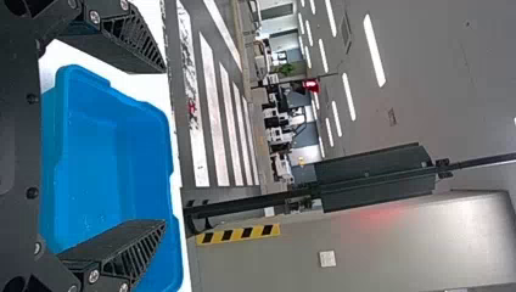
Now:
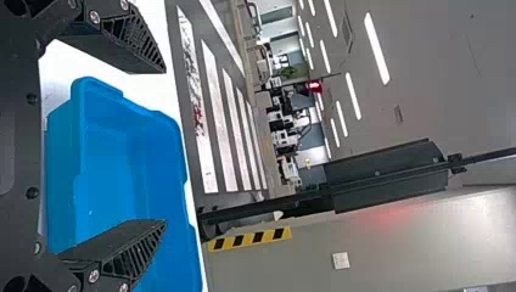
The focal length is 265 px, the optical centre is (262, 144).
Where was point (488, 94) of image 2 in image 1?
[479, 101]
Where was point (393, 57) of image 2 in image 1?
[390, 60]
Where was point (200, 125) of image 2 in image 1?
[194, 119]
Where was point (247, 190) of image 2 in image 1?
[239, 185]
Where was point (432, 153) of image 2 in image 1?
[421, 158]
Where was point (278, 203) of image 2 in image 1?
[268, 200]
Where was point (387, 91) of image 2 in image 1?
[382, 94]
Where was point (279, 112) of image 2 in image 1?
[274, 109]
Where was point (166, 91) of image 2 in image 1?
[156, 82]
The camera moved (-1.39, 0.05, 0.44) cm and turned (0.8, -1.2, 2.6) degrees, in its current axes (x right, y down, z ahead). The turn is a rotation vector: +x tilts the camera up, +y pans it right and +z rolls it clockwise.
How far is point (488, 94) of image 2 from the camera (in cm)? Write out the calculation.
In image 1: (479, 101)
Lens distortion: small
Corrected for the turn = (479, 101) rotated by (-0.8, 1.2, -2.6) degrees = (486, 94)
Parallax in x = 486 - 488 = -2 px, too small to triangulate
Depth by eye ≈ 229.8 cm
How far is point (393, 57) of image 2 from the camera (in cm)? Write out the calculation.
In image 1: (390, 60)
Lens distortion: small
Corrected for the turn = (390, 60) rotated by (-0.8, 1.2, -2.6) degrees = (392, 57)
Parallax in x = 392 - 393 = -1 px, too small to triangulate
Depth by eye ≈ 402.8 cm
